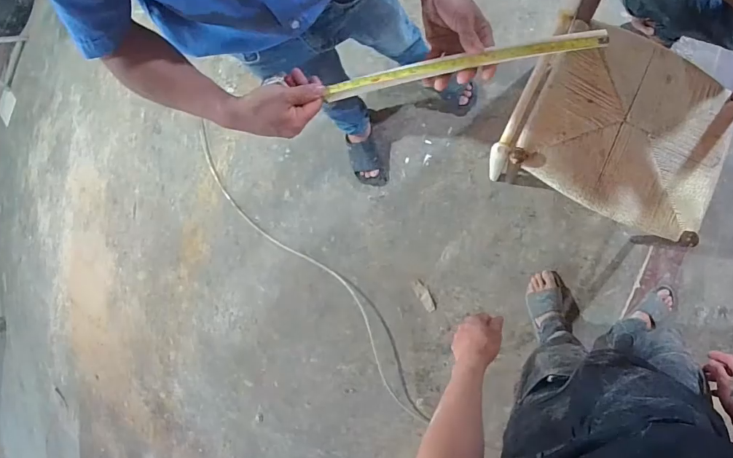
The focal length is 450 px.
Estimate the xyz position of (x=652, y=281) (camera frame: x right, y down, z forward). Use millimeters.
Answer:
(916, 180, 1229)

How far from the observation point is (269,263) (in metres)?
1.683

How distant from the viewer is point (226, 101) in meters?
0.540

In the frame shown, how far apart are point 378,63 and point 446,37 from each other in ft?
3.046

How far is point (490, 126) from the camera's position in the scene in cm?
139.2

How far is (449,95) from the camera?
1.352m

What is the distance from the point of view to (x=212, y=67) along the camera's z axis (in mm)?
1743

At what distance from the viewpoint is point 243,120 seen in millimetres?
532

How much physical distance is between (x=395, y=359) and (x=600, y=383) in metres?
1.107

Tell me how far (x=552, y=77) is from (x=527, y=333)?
2.806 feet

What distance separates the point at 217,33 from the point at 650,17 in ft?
3.950

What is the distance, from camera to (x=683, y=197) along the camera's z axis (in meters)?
0.795

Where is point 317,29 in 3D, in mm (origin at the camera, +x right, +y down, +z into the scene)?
(-98, -323, 689)

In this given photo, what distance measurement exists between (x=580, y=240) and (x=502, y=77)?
594 mm

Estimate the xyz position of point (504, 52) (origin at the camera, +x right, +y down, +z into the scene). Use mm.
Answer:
(162, -221, 505)

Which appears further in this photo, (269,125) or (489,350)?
(489,350)

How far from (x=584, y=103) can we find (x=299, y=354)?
1.318 m

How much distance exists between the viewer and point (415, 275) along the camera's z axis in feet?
4.826

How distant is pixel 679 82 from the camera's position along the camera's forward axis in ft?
2.636
